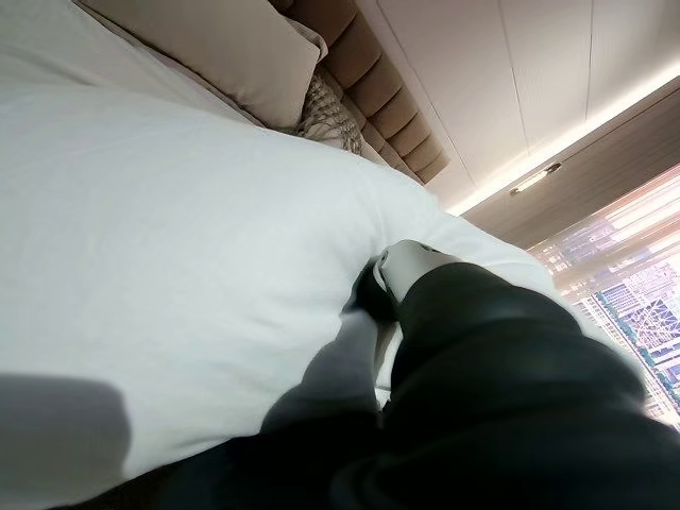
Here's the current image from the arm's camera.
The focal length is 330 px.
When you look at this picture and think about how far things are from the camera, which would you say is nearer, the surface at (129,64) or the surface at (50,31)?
The surface at (50,31)
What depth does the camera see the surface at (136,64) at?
547 millimeters
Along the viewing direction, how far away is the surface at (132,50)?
577 millimeters
